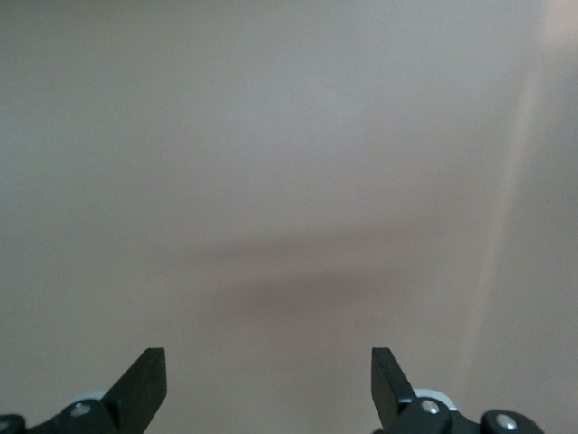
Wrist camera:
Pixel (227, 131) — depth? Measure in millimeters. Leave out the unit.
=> 535
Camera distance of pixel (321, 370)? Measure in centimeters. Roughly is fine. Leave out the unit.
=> 59
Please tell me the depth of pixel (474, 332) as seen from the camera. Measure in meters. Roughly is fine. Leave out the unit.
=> 0.58
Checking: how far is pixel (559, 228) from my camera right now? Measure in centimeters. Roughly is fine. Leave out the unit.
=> 55
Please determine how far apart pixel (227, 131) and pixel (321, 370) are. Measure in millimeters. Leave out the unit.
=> 423
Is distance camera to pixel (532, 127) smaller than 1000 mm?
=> yep
